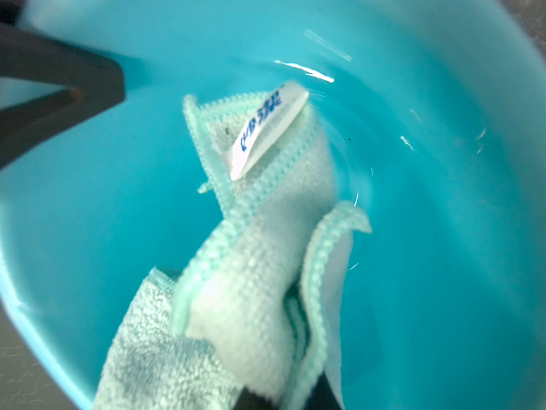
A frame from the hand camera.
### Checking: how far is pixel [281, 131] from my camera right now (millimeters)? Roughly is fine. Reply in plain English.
Estimated at 72 millimeters.

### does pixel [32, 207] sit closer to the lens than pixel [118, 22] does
no

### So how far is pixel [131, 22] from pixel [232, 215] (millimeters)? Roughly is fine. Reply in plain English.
They're about 59 millimeters apart.

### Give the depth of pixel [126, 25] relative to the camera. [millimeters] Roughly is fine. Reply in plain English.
About 67 millimeters from the camera.

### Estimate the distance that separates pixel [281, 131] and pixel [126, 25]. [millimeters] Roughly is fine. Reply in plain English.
Estimated: 52 millimeters.

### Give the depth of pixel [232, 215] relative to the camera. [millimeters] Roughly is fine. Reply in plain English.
About 64 millimeters from the camera.

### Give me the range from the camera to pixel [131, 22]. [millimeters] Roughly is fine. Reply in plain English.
Maybe 66 millimeters.

